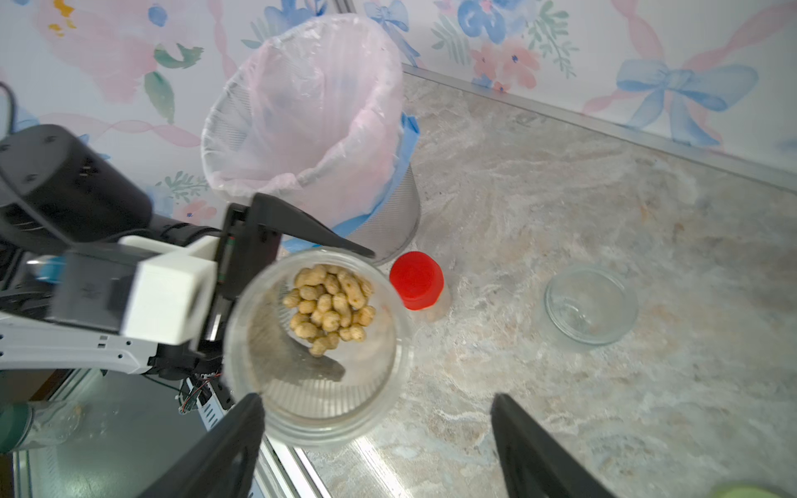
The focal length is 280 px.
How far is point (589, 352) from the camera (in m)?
0.38
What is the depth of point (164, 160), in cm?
60.3
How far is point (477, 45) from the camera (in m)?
0.57
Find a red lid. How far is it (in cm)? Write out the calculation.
Location: (416, 274)
Opposite edges: (403, 255), (433, 304)
Apparent size = √((433 - 403)² + (304 - 255)²) = 57 px
Actual size ≈ 7.2 cm
Depth = focal length × actual size / apparent size = 280 × 7.2 / 57 = 35.4 cm
